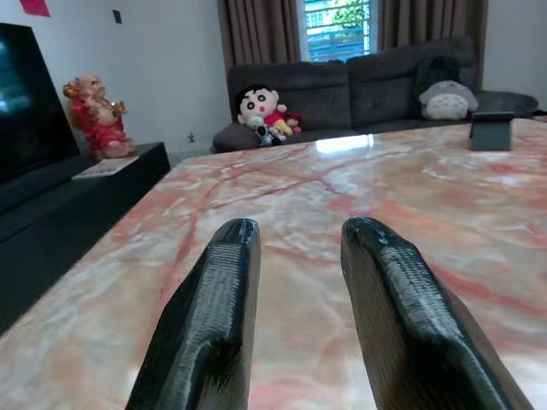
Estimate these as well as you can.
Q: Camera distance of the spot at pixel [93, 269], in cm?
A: About 43.7 cm from the camera.
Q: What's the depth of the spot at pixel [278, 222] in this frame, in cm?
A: I'd estimate 48.4 cm.
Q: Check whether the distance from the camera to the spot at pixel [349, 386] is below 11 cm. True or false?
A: false
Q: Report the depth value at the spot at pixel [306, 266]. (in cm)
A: 37.6 cm from the camera.
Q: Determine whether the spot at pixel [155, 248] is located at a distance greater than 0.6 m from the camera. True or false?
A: false
